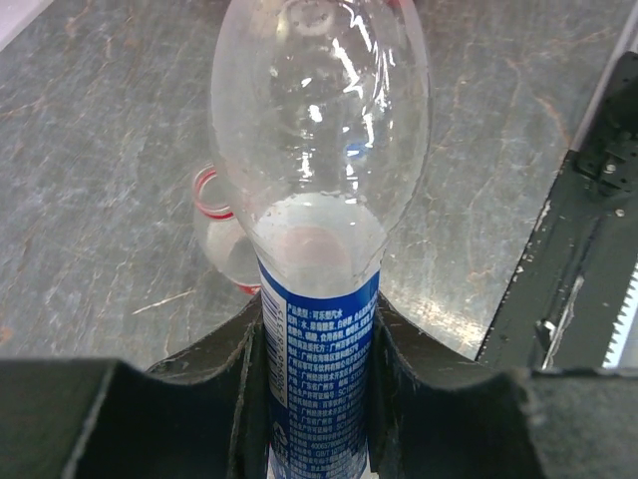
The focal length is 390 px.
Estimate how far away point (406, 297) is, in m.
0.419
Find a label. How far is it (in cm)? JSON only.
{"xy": [320, 338], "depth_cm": 9.0}
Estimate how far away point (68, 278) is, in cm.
42.3
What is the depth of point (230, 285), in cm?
42.2
